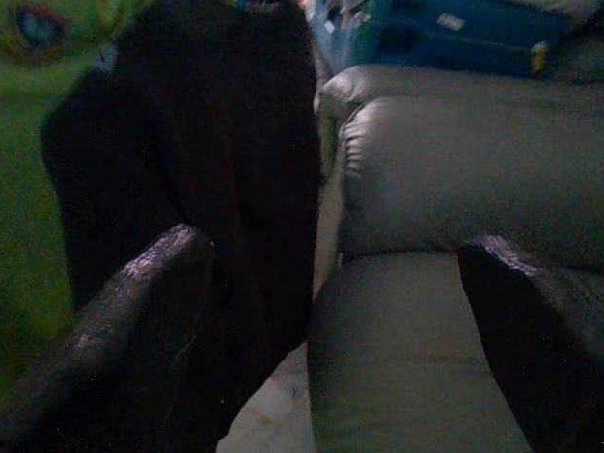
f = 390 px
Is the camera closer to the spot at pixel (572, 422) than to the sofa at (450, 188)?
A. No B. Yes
B
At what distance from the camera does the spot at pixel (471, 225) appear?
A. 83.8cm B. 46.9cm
B
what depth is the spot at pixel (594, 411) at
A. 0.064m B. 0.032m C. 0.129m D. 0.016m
A
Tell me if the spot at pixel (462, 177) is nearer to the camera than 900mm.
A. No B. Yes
B
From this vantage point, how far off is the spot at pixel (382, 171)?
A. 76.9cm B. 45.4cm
B
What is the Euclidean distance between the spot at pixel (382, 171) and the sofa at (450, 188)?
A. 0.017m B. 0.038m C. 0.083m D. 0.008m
C
